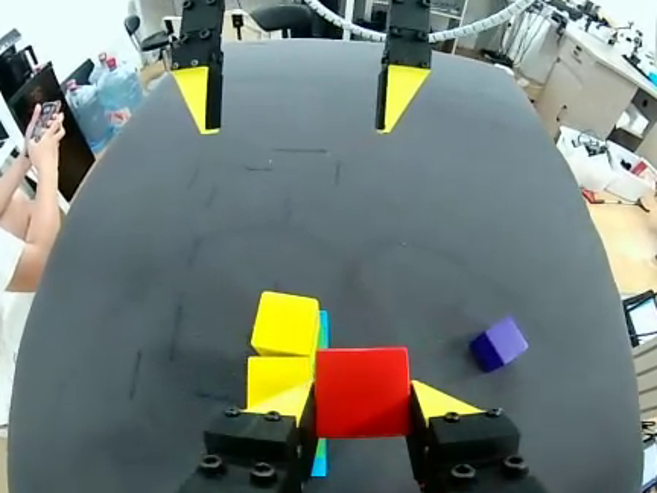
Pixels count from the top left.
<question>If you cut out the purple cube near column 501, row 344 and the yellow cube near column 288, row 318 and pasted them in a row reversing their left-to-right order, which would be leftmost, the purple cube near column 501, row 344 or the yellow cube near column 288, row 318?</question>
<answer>The purple cube</answer>
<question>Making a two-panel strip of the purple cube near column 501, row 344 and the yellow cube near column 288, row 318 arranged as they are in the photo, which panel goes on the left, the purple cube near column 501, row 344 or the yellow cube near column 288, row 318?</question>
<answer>The yellow cube</answer>
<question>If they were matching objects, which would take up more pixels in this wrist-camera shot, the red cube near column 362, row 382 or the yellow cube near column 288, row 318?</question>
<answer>The red cube</answer>
